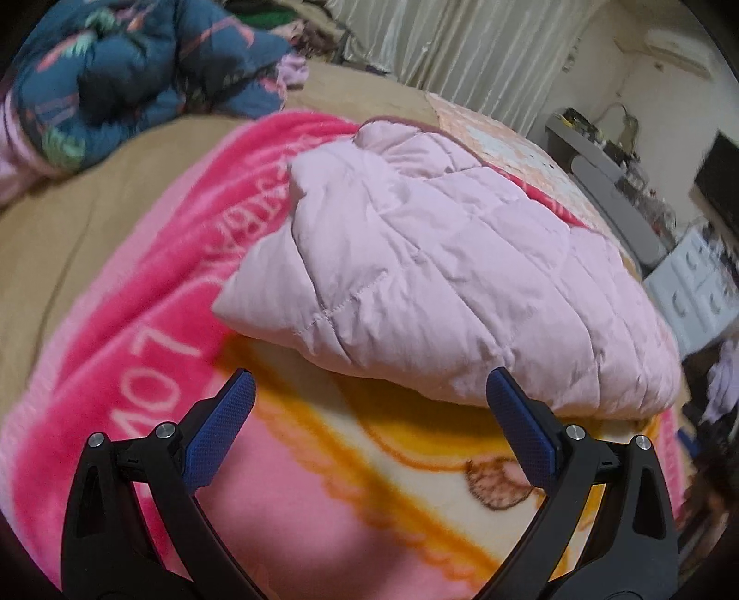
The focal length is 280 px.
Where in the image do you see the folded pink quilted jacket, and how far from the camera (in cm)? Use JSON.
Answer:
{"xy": [439, 277], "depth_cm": 15.7}

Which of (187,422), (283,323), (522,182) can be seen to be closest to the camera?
(187,422)

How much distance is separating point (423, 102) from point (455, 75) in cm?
146.6

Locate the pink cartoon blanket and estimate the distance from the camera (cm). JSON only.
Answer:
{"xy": [153, 286], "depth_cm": 18.7}

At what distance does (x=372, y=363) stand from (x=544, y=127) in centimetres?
305.8

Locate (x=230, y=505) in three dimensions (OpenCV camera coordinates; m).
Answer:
(-0.087, 0.132, 0.125)

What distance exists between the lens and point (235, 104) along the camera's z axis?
45.2cm

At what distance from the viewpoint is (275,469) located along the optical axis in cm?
15.1

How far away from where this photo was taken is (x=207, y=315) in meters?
0.198

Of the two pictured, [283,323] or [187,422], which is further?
[283,323]

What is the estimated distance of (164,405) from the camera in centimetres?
14.6

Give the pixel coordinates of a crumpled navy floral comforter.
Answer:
(139,79)

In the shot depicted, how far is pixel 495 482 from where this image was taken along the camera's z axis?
0.172 m

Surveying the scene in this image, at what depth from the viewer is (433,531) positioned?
14.3 cm

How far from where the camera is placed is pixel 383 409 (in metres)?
0.197

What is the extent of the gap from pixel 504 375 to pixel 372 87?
120.0cm

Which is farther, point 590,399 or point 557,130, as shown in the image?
point 557,130

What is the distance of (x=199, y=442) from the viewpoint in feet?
0.210

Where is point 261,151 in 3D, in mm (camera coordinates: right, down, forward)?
(-161, -212, 365)

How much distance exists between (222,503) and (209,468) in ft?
0.344
